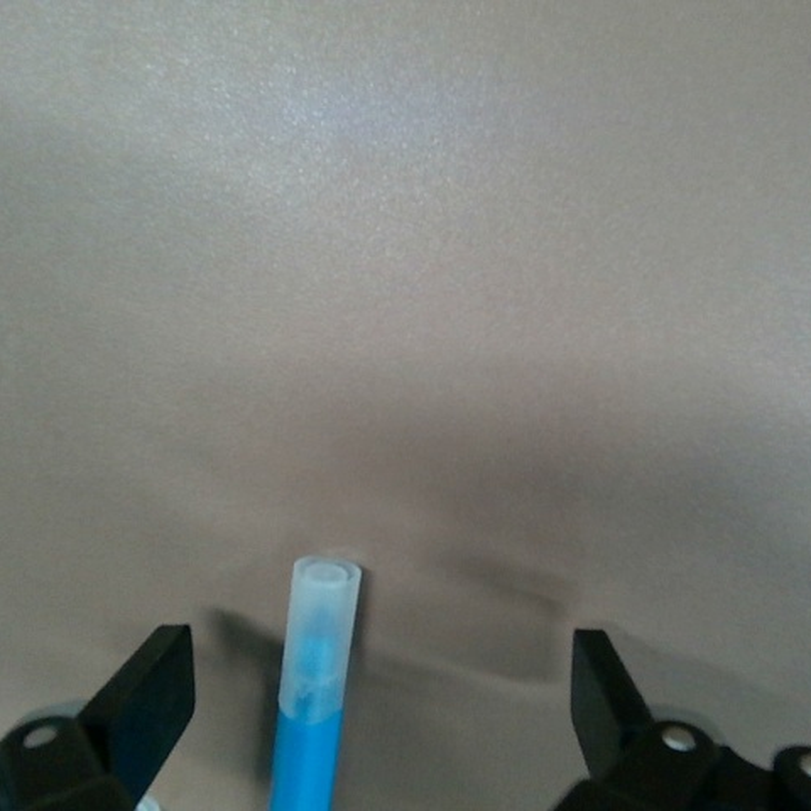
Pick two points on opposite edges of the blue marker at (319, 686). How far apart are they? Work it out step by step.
True span ≈ 1.5 cm
Edges: (281, 681), (343, 689)
Apparent span = √((343 - 281)² + (689 - 681)²) = 63 px
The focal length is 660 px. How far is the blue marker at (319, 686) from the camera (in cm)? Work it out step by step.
Depth = focal length × true span / apparent span = 660 × 1.5 / 63 = 15.7 cm
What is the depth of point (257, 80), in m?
0.14
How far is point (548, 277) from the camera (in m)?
0.14
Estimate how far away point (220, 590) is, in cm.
15.8
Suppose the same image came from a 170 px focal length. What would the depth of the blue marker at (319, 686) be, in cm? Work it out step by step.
Depth = focal length × true span / apparent span = 170 × 1.5 / 63 = 4.0 cm
